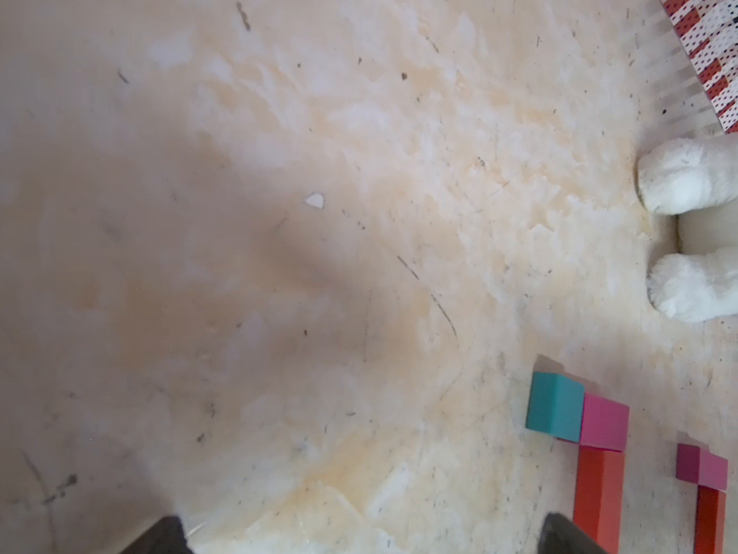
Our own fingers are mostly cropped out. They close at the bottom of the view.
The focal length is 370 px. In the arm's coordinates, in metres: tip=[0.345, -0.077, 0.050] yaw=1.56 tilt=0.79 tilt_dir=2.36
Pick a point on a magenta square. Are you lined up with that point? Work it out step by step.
Magenta square: at (604, 424)
Spot straight below the gripper: (294, 490)
Offset right in the image ≈ 0.194 m
Offset up in the image ≈ 0.002 m
Image right, in the arm's axes = (cos(yaw), sin(yaw)) = (cos(1.56), sin(1.56)) = (0.011, 1.000)
Image up, in the arm's axes = (-sin(yaw), cos(yaw)) = (-1.000, 0.011)
Move = offset right × image right + offset up × image up = 0.194 × (0.011, 1.000) + 0.002 × (-1.000, 0.011) = (0.000, 0.194) m
New position = tip + move = (0.345, -0.077) + (0.000, 0.194) = (0.345, 0.117) m
Length of the move = √(0.000² + 0.194²) = 0.194 m
Lined up (within 0.02 m)? 0.194 ≥ 0.02, so no
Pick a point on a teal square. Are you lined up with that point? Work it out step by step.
Teal square: at (555, 409)
Spot straight below the gripper: (294, 490)
Offset right in the image ≈ 0.139 m
Offset up in the image ≈ 0.015 m
Image right, in the arm's axes = (cos(yaw), sin(yaw)) = (cos(1.56), sin(1.56)) = (0.011, 1.000)
Image up, in the arm's axes = (-sin(yaw), cos(yaw)) = (-1.000, 0.011)
Move = offset right × image right + offset up × image up = 0.139 × (0.011, 1.000) + 0.015 × (-1.000, 0.011) = (-0.013, 0.139) m
New position = tip + move = (0.345, -0.077) + (-0.013, 0.139) = (0.332, 0.062) m
Length of the move = √((-0.013)² + 0.139²) = 0.140 m
Lined up (within 0.02 m)? 0.140 ≥ 0.02, so no
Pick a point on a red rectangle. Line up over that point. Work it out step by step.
Red rectangle: at (597, 509)
Spot straight below the gripper: (294, 490)
Offset right in the image ≈ 0.188 m
Offset up in the image ≈ -0.044 m
Image right, in the arm's axes = (cos(yaw), sin(yaw)) = (cos(1.56), sin(1.56)) = (0.011, 1.000)
Image up, in the arm's axes = (-sin(yaw), cos(yaw)) = (-1.000, 0.011)
Move = offset right × image right + offset up × image up = 0.188 × (0.011, 1.000) + (-0.044) × (-1.000, 0.011) = (0.046, 0.188) m
New position = tip + move = (0.345, -0.077) + (0.046, 0.188) = (0.391, 0.111) m
Length of the move = √(0.046² + 0.188²) = 0.194 m
Lined up before moving (within 0.02 m)? 0.194 ≥ 0.02, so no
